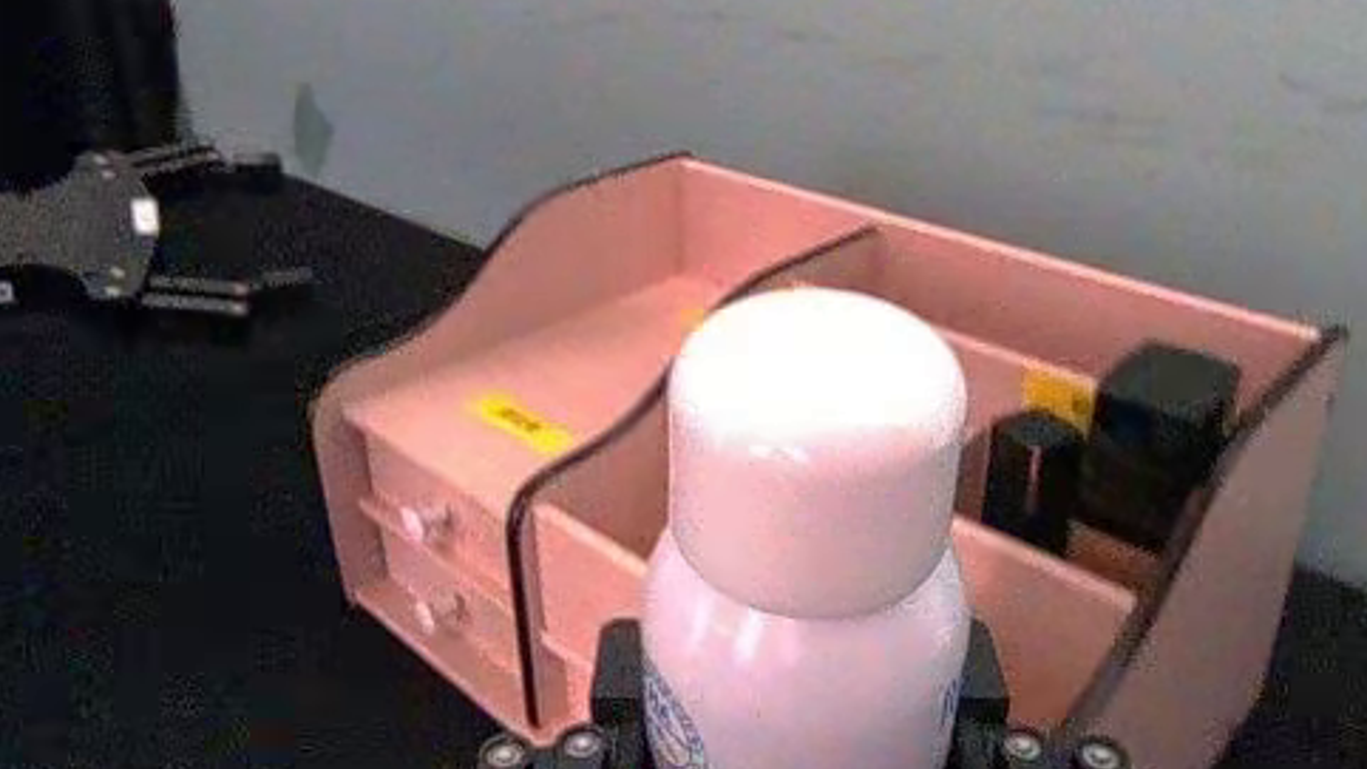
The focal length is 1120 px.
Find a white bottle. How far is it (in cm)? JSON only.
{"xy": [801, 608], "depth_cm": 12.0}
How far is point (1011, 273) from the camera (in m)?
0.393
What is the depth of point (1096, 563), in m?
0.291
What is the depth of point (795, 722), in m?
0.123
